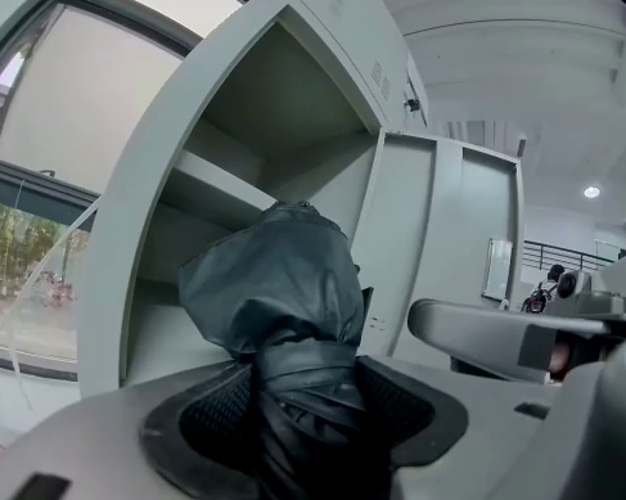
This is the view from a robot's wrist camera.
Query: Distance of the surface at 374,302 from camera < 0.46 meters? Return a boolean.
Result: true
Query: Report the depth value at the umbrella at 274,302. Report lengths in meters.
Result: The depth is 0.091 meters.
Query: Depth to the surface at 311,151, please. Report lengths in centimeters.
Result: The camera is 45.7 centimeters from the surface at 311,151.
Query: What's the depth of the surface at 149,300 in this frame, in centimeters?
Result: 29.0 centimeters or so.
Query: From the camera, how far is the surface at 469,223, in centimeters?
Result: It's about 25.5 centimeters away.
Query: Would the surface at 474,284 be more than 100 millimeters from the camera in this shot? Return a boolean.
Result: true
